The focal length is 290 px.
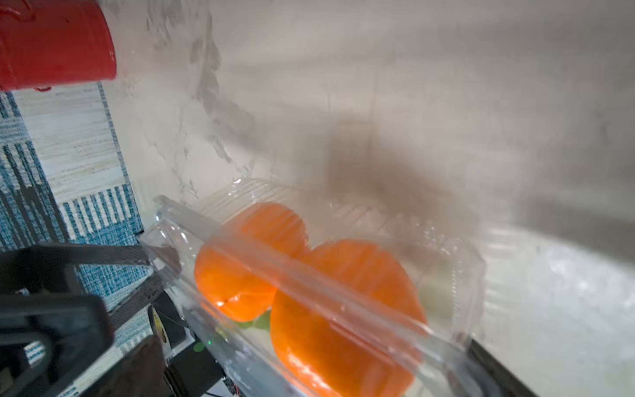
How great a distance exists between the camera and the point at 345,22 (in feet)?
0.446

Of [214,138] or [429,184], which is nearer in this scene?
[429,184]

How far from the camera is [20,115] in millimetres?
428

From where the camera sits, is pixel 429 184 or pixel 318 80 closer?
pixel 429 184

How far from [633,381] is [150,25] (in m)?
0.380

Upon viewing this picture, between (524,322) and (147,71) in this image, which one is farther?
(147,71)

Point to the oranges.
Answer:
(327, 316)

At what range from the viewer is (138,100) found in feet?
1.158

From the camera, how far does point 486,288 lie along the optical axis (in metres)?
0.136

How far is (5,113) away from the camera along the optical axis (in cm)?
41.5

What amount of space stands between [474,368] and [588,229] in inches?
2.45

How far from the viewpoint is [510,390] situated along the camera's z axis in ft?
0.240

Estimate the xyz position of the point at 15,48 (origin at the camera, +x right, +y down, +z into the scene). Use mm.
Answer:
(-316, -146, 288)

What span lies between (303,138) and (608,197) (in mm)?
136

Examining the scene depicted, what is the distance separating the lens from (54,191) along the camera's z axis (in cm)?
48.9

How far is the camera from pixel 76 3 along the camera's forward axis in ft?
1.067

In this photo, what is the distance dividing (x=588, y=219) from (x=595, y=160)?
0.76 inches

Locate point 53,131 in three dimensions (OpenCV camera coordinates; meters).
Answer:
(-0.436, -0.104, 0.462)
